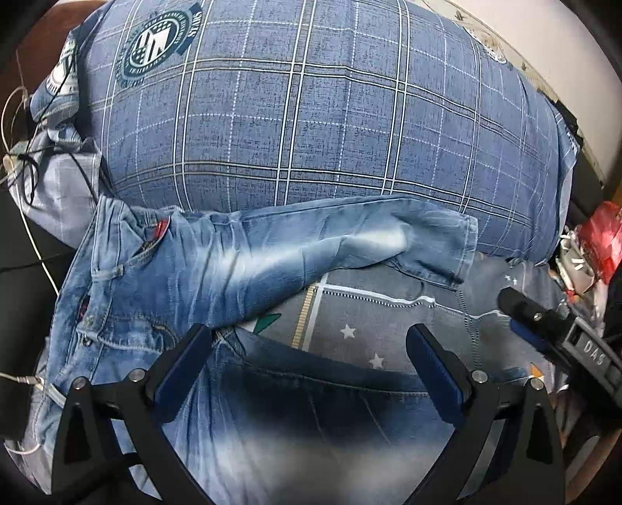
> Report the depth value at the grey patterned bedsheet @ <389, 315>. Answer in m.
Roughly 0.260 meters
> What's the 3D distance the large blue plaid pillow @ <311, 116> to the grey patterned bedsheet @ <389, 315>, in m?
Roughly 0.269 meters
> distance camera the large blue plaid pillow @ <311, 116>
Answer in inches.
Roughly 11.0 inches
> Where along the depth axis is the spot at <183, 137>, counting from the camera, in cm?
Roughly 27.1 centimeters
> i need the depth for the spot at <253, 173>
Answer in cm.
Roughly 30.8 centimeters
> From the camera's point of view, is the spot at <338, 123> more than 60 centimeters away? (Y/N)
N
